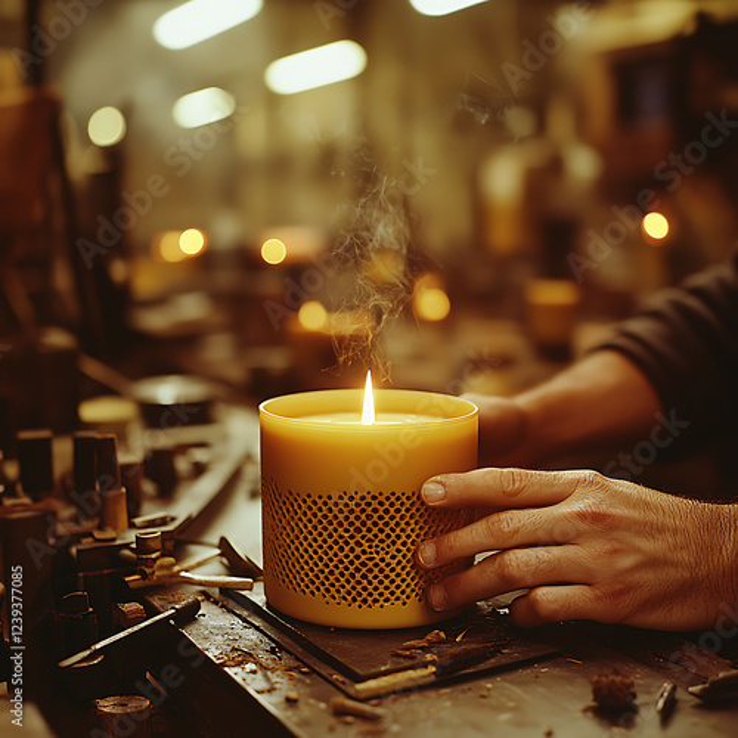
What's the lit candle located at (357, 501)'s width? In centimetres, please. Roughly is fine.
~13 centimetres.
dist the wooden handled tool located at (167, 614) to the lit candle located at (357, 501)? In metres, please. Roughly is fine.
~0.13 metres.
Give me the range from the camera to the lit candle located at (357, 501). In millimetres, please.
~611 millimetres.
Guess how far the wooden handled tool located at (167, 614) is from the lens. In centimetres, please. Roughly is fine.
~64 centimetres.
